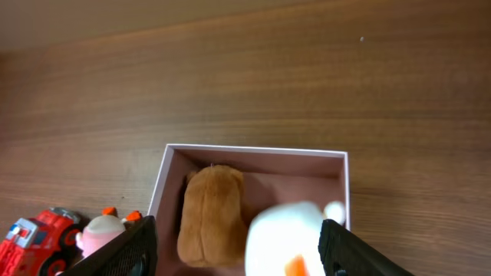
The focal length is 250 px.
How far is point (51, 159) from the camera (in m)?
0.451
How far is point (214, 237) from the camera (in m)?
0.234
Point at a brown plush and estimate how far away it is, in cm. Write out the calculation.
Position in the image: (212, 238)
Endpoints: (182, 216), (240, 216)
Span in the image = 240 - 182 = 58 px
Actual span ≈ 5.9 cm
Depth = focal length × actual span / span in the image = 250 × 5.9 / 58 = 25.4 cm
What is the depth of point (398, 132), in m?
0.312
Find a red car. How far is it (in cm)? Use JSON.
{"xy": [38, 246], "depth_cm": 32.0}
